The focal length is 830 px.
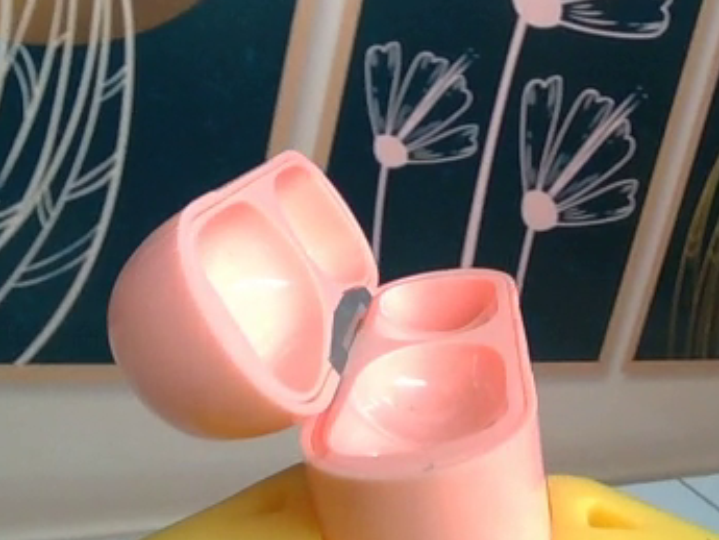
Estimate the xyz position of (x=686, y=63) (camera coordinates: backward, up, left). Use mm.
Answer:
(-671, 176, -279)

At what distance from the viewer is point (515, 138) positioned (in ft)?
2.05

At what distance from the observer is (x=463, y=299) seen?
0.346ft

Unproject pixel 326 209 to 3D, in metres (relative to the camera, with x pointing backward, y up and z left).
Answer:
(-0.110, 0.008, 0.004)

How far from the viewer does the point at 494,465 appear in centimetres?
6.7

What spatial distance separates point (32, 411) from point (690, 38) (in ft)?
1.88

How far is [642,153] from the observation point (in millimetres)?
686

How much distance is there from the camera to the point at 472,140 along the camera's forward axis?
60.9cm

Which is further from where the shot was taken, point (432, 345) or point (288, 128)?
point (288, 128)

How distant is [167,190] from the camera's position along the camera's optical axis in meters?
0.53

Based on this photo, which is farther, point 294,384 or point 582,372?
point 582,372

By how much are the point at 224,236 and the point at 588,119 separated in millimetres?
611

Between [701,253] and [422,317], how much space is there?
0.73 meters

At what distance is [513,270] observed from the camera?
67.0cm

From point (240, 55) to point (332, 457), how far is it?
476 millimetres

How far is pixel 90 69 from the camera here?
0.48 meters

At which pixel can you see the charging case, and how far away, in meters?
(426, 516), 0.066 meters

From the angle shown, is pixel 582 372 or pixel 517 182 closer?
pixel 517 182
